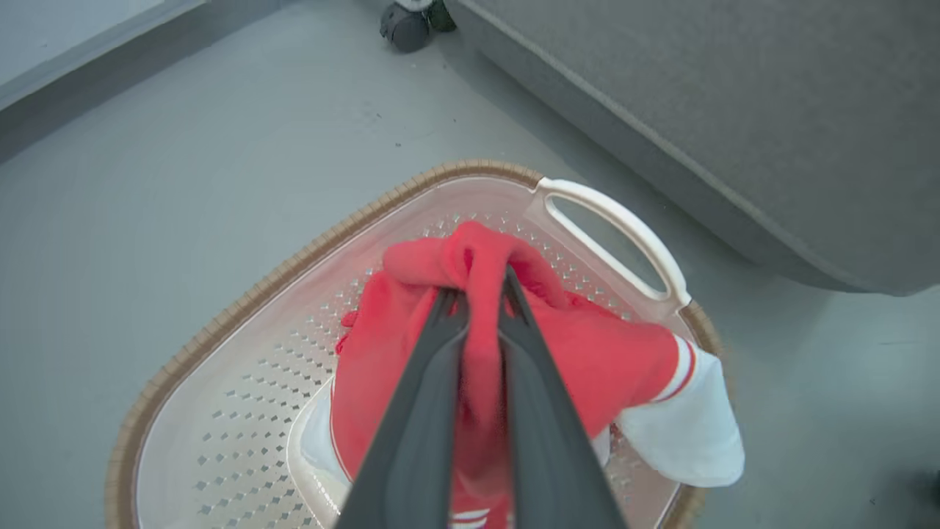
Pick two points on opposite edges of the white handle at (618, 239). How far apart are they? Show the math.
Actual span ≈ 10.4 cm
Edge pixels: (556, 180), (686, 304)
Span in the image = √((686 - 556)² + (304 - 180)²) = 180 px
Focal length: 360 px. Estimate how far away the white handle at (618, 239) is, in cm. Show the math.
Distance = focal length × actual span / span in the image = 360 × 10.4 / 180 = 20.8 cm
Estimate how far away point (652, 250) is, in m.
0.198
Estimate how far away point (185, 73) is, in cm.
45.5
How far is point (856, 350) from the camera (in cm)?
35.4
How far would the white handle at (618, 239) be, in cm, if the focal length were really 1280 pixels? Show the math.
Distance = focal length × actual span / span in the image = 1280 × 10.4 / 180 = 74.0 cm
